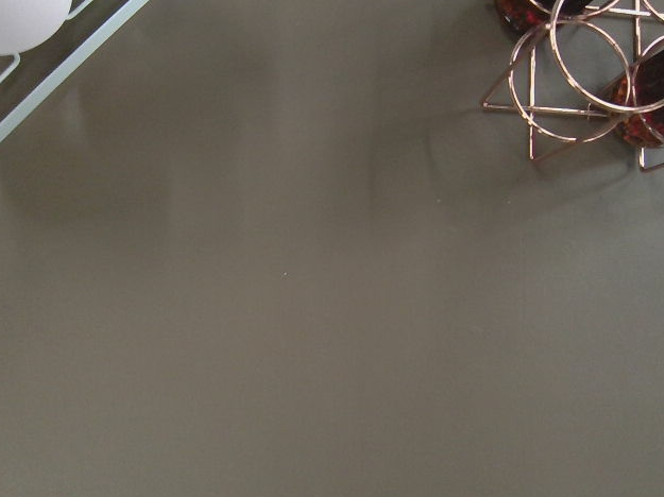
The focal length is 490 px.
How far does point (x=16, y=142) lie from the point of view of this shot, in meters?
It's 0.365 meters away.
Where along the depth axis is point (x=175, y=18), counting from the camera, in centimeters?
Somewhere near 38.7 centimeters.
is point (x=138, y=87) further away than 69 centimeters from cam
No.
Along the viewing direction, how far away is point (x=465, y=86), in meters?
The depth is 0.395 meters.
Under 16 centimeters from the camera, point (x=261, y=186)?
No.
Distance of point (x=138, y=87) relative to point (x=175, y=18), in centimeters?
Around 6.3 centimeters.
